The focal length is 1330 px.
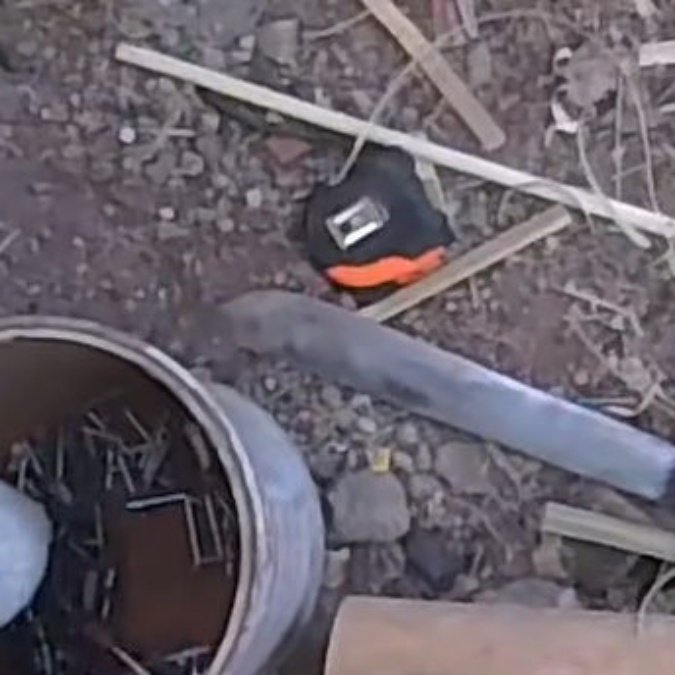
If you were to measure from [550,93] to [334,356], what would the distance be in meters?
0.184

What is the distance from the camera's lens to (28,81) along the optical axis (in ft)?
2.441

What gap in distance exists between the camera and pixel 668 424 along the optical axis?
0.687 metres

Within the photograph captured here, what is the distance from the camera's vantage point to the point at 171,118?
29.26 inches

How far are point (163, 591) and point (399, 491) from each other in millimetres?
130

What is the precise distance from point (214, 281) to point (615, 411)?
22.7 centimetres

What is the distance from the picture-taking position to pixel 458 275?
2.363 feet

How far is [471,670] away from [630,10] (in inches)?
14.18

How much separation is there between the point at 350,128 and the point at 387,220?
7.7cm

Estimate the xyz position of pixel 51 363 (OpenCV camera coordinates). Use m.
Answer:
(-0.148, 0.013, 0.701)

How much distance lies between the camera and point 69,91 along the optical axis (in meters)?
0.745

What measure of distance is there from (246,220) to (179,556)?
0.184m

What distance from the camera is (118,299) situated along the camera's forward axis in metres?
0.733

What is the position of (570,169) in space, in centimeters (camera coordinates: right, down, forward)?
(12.6, -9.1, 71.2)

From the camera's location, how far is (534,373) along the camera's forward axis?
2.320ft

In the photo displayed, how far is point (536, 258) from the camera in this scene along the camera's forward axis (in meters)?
0.710

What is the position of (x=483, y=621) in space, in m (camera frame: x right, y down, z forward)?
(0.067, 0.129, 0.613)

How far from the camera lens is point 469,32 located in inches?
28.55
